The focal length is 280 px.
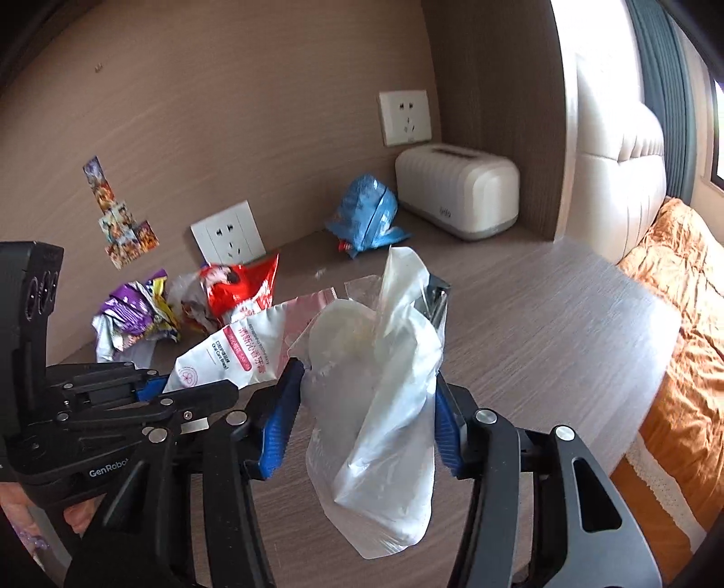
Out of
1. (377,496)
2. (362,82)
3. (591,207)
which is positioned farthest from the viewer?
(591,207)

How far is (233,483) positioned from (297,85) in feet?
1.290

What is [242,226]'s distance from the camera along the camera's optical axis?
0.345 m

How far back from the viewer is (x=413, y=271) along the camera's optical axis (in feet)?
0.342

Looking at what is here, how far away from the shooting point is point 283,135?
12.17 inches

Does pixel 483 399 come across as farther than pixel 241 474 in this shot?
Yes

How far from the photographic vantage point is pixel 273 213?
1.195ft

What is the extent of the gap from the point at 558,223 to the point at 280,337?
343mm

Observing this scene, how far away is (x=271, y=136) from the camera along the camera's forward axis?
30.3 cm

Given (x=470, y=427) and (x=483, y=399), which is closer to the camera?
(x=470, y=427)

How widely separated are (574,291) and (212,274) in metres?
0.349

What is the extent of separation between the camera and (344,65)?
280 millimetres

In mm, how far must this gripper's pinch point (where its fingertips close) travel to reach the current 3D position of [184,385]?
109

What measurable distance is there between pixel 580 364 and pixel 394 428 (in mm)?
186

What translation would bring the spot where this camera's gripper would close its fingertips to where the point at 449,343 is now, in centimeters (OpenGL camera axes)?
(6.9, 0.0, -8.5)

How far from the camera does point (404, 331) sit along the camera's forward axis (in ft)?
0.310

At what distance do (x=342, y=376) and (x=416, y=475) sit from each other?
0.147ft

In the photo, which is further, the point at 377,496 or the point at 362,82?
the point at 362,82

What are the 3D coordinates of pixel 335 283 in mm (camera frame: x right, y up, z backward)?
(-27, 16, -301)

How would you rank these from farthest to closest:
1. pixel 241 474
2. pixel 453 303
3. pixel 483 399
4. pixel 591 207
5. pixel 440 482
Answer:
pixel 591 207
pixel 453 303
pixel 483 399
pixel 440 482
pixel 241 474

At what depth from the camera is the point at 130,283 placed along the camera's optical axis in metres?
0.203

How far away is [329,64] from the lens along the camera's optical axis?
272 mm

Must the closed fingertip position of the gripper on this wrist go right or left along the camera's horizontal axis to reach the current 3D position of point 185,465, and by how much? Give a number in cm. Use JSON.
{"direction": "left", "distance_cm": 5.2}

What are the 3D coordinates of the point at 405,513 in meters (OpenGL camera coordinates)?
(0.015, -0.074, -0.074)

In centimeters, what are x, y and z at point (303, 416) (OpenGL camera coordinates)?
(-4.1, -8.6, -18.5)

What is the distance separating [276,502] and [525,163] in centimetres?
42.9

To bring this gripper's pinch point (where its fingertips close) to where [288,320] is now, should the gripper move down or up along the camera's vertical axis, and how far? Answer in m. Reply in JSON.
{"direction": "up", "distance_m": 0.021}
